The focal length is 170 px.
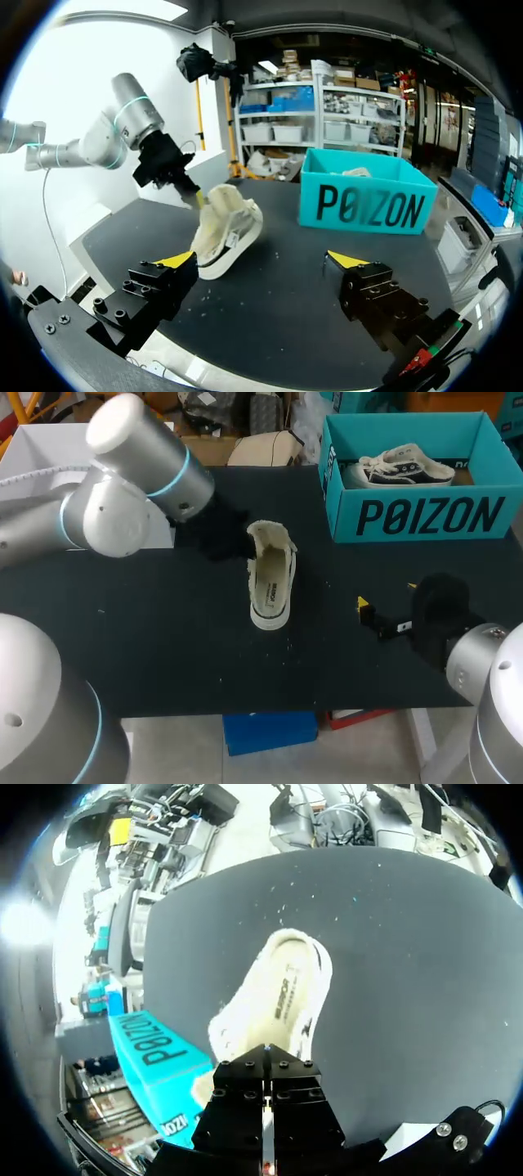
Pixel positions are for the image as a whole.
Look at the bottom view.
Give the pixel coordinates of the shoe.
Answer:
(279,998)

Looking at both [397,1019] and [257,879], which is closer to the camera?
[397,1019]

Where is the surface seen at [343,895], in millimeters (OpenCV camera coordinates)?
(94, -108, 175)

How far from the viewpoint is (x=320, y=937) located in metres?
0.20

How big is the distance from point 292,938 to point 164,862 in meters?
2.28

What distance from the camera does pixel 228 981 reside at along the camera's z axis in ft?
0.91

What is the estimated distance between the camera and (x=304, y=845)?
0.72 metres

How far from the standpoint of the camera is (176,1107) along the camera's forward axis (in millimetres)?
238

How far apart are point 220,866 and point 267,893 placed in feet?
5.00

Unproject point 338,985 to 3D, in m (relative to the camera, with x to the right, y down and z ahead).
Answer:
(0.084, 0.002, 0.188)

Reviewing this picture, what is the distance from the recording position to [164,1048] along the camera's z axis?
1.041 ft

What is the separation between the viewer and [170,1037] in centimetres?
37.0

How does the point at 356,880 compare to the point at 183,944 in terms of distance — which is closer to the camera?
the point at 356,880

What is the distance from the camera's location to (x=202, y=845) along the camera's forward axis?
126.6 cm

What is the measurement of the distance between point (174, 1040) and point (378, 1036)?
41.1 cm

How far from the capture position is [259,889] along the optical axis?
236mm

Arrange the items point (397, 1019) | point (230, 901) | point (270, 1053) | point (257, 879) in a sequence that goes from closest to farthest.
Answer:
point (270, 1053)
point (397, 1019)
point (257, 879)
point (230, 901)

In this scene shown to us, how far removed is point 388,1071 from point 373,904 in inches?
8.01
